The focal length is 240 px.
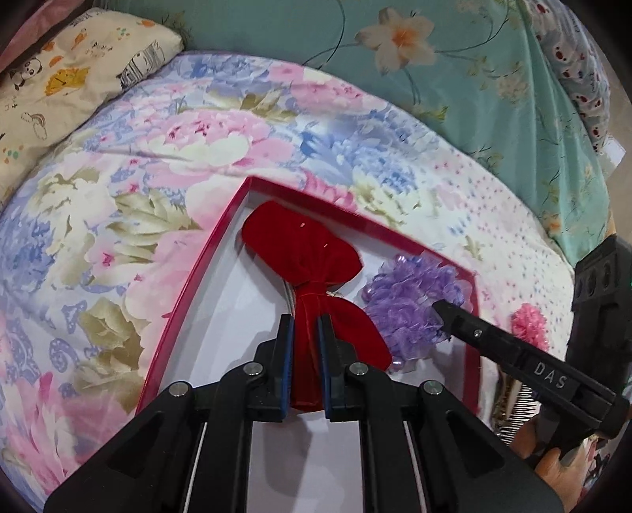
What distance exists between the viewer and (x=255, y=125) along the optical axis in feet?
0.73

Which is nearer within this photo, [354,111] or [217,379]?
[217,379]

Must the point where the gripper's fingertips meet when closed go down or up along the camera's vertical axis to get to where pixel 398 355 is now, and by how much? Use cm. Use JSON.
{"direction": "down", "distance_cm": 3.0}

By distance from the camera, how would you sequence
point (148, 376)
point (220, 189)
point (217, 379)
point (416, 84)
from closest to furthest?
point (148, 376)
point (217, 379)
point (220, 189)
point (416, 84)

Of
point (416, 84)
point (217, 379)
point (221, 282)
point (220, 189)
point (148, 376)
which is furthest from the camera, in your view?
point (416, 84)

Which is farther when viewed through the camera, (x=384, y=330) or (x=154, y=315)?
(x=384, y=330)

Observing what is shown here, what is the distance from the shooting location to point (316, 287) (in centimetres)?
14.0

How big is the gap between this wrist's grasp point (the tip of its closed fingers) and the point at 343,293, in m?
0.04

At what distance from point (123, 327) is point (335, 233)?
15.6 centimetres

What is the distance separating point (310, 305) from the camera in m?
0.13

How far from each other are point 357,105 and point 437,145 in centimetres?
13.2

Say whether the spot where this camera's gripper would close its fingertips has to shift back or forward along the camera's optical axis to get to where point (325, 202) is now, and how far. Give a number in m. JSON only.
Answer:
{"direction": "forward", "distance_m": 0.034}

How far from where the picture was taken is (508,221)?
33.3cm

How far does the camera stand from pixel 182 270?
14.0 centimetres

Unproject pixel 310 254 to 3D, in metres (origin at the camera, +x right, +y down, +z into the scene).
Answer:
(0.004, -0.002, 0.149)

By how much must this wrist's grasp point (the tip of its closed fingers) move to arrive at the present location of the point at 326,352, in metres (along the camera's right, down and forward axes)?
(0.009, 0.002, -0.040)

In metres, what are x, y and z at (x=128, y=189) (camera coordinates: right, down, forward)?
(-0.138, -0.055, 0.150)

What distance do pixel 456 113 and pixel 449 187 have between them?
12.3cm

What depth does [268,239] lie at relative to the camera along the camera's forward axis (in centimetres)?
15.0

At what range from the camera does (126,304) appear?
0.377 ft

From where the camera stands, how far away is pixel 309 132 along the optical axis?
242 millimetres

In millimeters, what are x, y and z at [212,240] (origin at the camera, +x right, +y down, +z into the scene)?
(-51, -10, 129)

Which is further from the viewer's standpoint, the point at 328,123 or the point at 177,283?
the point at 328,123

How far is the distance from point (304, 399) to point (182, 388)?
55 millimetres

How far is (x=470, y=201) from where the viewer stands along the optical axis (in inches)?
11.87

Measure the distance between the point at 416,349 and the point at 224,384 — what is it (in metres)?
0.13

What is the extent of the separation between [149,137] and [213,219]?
12.5cm
